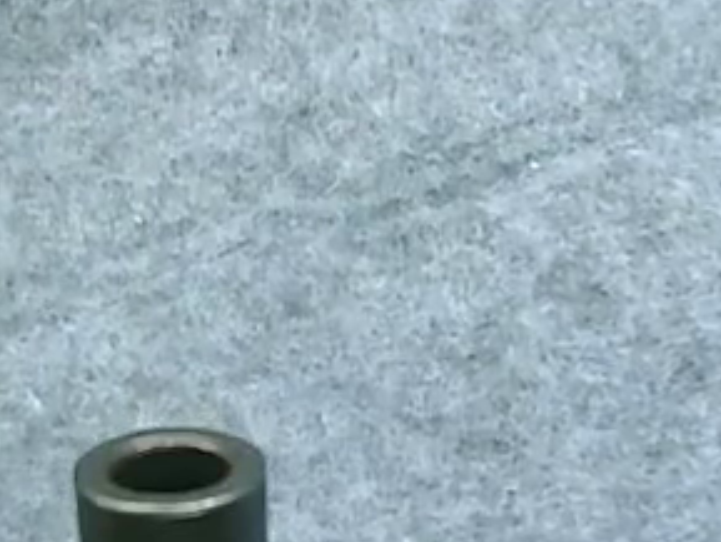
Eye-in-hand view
Measured in 3D, the distance from the spot at pixel (707,126) to the spot at pixel (367,246) is 2.2 inches.
Measured in 3D, the distance from the spot at pixel (365,358) to the spot at pixel (410,340) is 0.3 inches.
Measured in 3D, the distance from the spot at pixel (113,373) to the spot at pixel (140,463) is 2.6 inches.
The spot at pixel (707,126) appears at a camera distance of 7.4 inches.
The estimated depth of the spot at pixel (365,358) from the camera is 6.9 inches.
In this image, the depth of the spot at pixel (410,340) is roughly 7.0 inches.
